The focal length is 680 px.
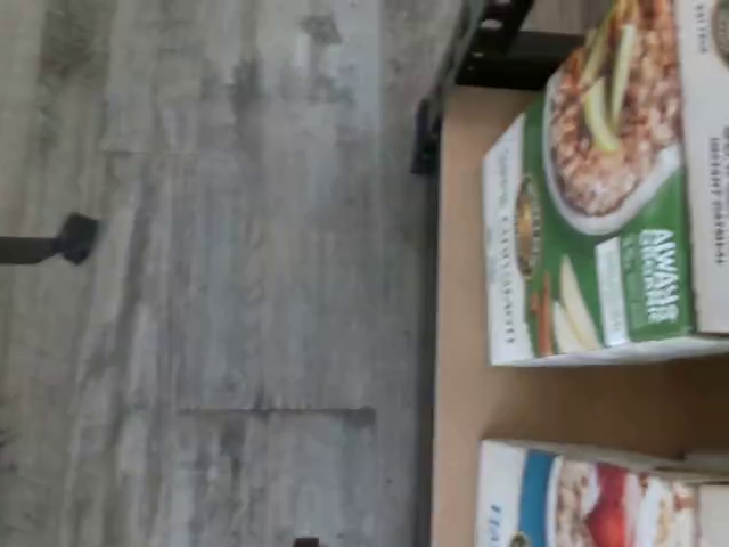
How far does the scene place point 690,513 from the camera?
193 millimetres

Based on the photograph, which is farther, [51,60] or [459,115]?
[51,60]

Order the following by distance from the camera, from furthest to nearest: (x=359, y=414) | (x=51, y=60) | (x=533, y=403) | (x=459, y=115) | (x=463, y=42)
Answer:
(x=51, y=60) → (x=359, y=414) → (x=459, y=115) → (x=533, y=403) → (x=463, y=42)

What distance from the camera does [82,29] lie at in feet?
1.65

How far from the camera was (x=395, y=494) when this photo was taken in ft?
1.51

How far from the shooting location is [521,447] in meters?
0.33

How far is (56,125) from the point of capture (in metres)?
0.49

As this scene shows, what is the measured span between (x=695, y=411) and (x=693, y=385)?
15mm

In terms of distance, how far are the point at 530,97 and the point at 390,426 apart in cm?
23.3

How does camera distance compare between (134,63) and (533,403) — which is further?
(134,63)

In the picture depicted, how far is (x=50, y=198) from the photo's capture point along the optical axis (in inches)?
18.86

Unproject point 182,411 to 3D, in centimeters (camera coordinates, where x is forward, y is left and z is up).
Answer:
(45.8, 12.7, -8.4)

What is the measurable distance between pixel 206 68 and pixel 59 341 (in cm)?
21.8

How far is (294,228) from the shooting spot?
487 mm

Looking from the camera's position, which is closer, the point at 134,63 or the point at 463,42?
the point at 463,42

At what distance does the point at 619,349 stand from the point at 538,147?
0.362ft

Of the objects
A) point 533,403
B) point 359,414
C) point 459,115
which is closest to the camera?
point 533,403

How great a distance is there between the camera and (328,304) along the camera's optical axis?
479 mm

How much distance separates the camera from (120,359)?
46.1 cm

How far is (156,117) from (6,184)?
4.40 inches

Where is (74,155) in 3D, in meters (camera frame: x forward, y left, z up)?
(0.486, 0.210, 0.092)

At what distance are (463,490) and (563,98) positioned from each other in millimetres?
220

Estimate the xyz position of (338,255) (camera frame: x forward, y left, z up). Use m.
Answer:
(0.486, 0.025, 0.021)
